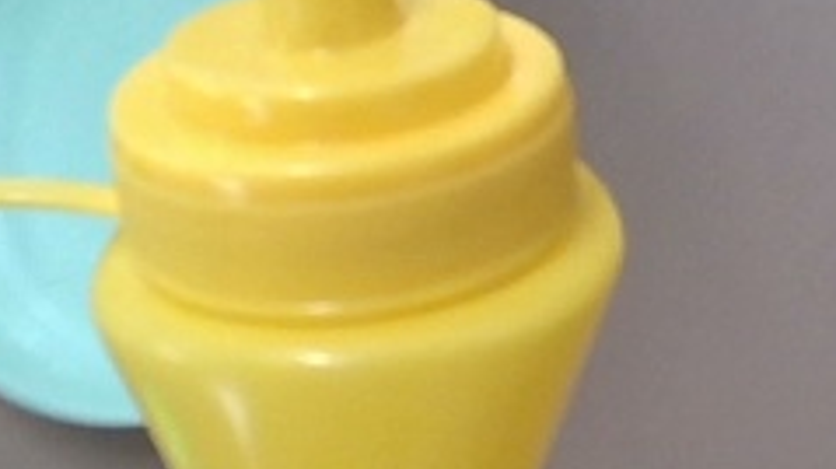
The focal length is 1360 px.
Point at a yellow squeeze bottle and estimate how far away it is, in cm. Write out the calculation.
Pixel: (358, 271)
Endpoints: (96, 289), (560, 410)
Apparent size = sqrt((560 - 96)**2 + (410 - 289)**2) = 480 px
Physical size ~ 3.9 cm
Distance = focal length * physical size / apparent size = 1360 * 3.9 / 480 = 11.1 cm
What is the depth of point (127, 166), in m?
0.11
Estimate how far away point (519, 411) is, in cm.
10.8
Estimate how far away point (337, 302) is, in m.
0.10
